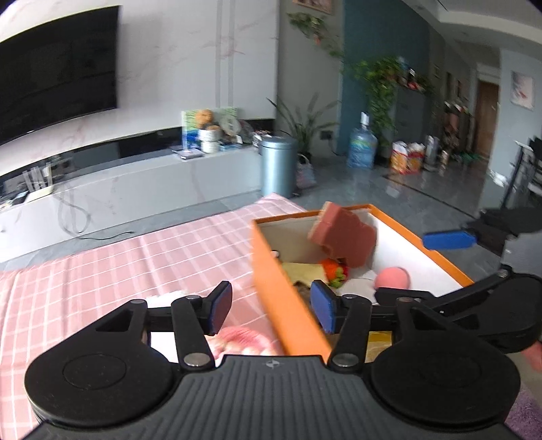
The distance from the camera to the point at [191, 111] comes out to 1.52 m.
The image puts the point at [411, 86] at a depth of 2.31 m.
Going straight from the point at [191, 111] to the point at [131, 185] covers 0.65 m.
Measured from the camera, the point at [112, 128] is 1.28 m away.
